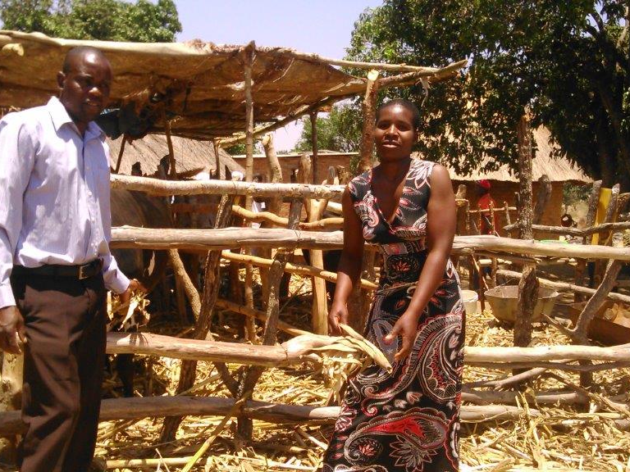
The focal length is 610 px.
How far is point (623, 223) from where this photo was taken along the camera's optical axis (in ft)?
18.3

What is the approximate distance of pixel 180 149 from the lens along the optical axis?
1332 cm

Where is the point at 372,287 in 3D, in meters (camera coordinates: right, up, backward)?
(0.39, -0.34, -4.09)

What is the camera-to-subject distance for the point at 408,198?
97.2 inches

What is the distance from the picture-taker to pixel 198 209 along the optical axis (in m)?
6.09

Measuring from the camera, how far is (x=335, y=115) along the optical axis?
24.0 metres

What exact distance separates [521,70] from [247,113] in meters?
7.42

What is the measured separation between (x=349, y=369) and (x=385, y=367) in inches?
7.9

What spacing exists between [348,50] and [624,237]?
259 inches

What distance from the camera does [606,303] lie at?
245 inches

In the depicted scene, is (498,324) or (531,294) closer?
(531,294)

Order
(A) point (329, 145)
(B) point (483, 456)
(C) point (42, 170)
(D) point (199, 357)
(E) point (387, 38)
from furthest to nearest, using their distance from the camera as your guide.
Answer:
(A) point (329, 145)
(E) point (387, 38)
(B) point (483, 456)
(D) point (199, 357)
(C) point (42, 170)

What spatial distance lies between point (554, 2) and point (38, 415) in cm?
997

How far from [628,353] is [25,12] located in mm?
22316

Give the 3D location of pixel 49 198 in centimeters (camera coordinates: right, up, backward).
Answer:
(-91, 13, -207)

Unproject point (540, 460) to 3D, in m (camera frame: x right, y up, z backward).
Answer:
(1.29, -1.28, -3.52)

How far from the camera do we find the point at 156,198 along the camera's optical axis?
6.51 metres

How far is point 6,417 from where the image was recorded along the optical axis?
2758 millimetres

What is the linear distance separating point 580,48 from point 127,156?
864 cm

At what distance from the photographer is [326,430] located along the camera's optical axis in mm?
3591

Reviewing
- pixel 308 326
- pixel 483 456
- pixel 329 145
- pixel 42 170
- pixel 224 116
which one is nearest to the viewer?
pixel 42 170

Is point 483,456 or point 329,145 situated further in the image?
point 329,145

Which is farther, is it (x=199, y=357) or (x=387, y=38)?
(x=387, y=38)
